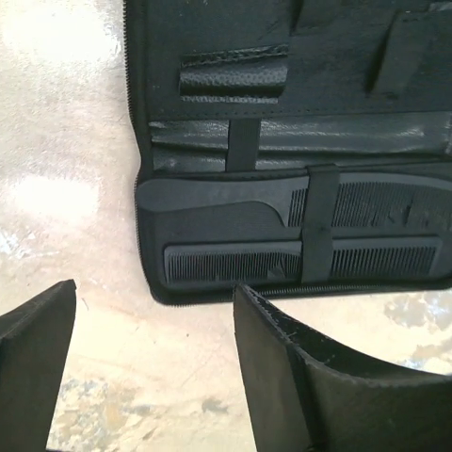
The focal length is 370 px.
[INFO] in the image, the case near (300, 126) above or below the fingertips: above
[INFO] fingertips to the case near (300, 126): 13 centimeters
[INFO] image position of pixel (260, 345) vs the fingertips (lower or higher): lower
